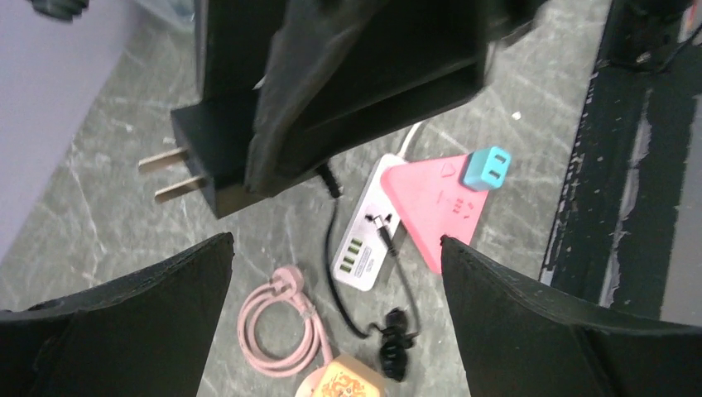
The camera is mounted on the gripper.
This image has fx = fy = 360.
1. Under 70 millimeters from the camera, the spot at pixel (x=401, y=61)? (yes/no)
no
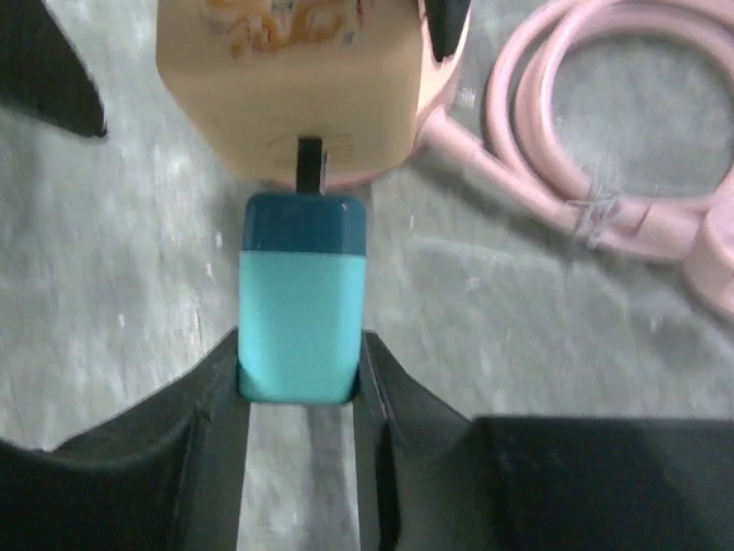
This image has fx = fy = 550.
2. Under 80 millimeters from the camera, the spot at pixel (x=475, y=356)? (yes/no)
no
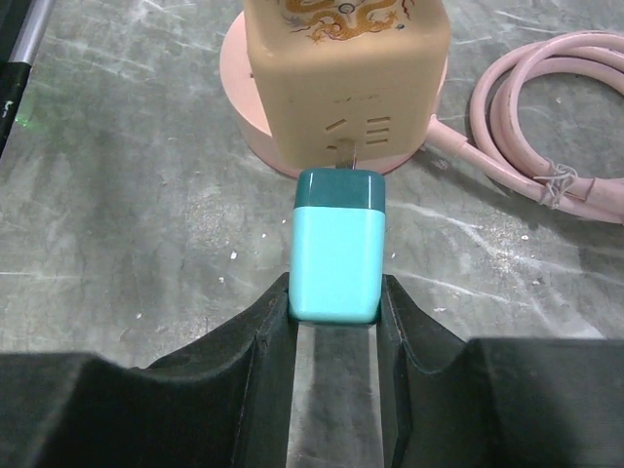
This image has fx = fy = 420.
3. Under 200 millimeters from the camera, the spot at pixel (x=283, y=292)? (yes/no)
yes
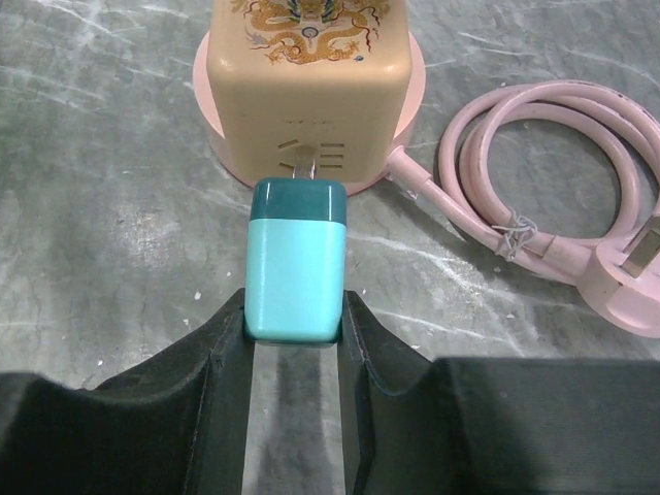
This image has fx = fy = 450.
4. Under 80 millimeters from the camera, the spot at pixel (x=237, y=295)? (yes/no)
no
